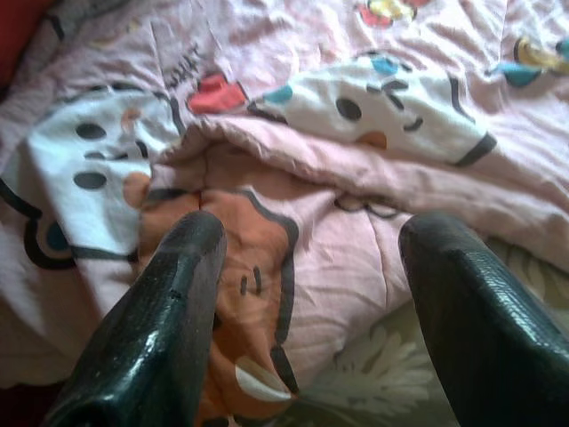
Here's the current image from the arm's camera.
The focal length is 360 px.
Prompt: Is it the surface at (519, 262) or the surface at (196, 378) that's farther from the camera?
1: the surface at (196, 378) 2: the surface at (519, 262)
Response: 2

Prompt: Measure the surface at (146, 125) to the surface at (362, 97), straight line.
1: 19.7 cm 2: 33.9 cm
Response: 1

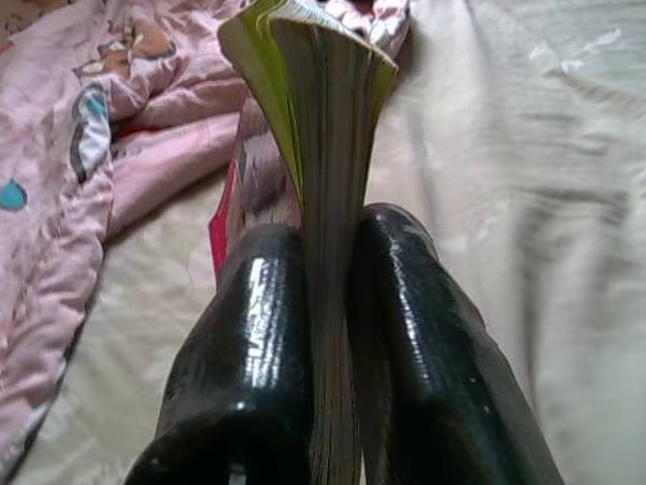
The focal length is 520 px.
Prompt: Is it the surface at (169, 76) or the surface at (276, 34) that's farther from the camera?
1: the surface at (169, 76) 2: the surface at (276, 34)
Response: 1

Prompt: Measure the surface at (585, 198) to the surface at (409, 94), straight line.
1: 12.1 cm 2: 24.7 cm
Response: 2

